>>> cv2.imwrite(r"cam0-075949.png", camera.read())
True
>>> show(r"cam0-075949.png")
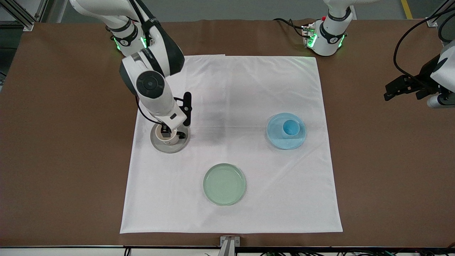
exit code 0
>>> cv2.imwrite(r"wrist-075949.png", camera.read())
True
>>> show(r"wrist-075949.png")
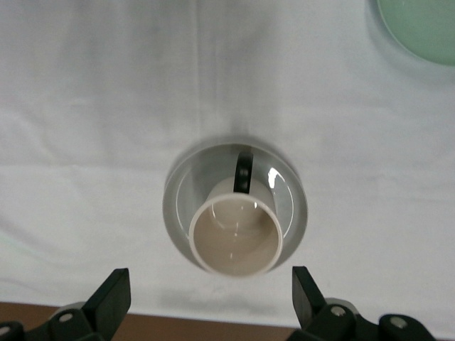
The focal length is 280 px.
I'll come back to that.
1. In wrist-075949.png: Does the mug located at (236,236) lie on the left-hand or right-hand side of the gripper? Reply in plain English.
I'm going with right.
